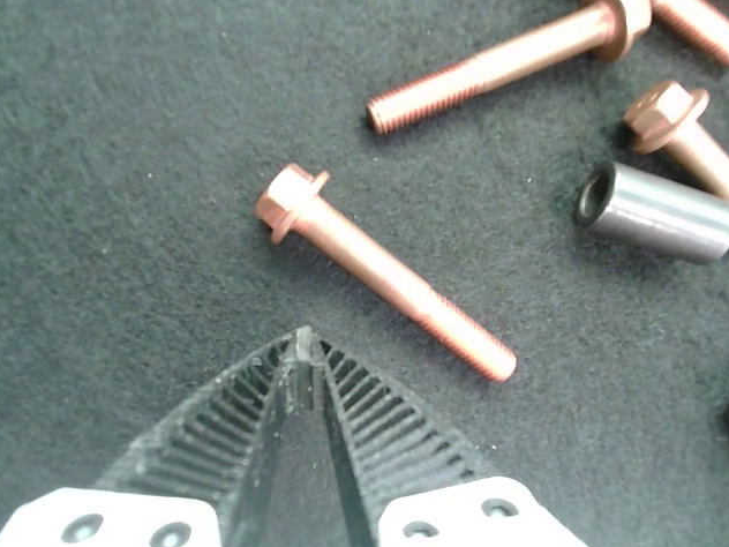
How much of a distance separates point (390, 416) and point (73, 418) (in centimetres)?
7.6

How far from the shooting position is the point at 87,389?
121 mm

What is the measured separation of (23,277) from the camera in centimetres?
12.0

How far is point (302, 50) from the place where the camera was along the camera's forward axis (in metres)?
0.129

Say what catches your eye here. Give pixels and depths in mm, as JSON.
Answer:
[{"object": "bolt", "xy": [382, 268], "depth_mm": 119}]

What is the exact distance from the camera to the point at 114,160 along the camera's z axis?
0.123m

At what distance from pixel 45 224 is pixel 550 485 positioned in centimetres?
13.7

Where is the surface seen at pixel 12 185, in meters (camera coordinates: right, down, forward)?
(-0.082, -0.021, 0.120)

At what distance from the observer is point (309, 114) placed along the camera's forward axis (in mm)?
129

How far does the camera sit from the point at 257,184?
0.415 ft

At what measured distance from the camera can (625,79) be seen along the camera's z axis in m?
0.138

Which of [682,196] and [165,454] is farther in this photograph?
[682,196]

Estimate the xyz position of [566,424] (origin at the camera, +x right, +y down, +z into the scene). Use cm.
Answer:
(5.1, 3.8, 13.4)

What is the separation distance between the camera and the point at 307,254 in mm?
127

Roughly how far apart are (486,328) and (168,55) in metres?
0.102

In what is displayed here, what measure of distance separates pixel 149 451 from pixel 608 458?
0.362 feet

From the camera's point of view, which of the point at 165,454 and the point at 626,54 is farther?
the point at 626,54
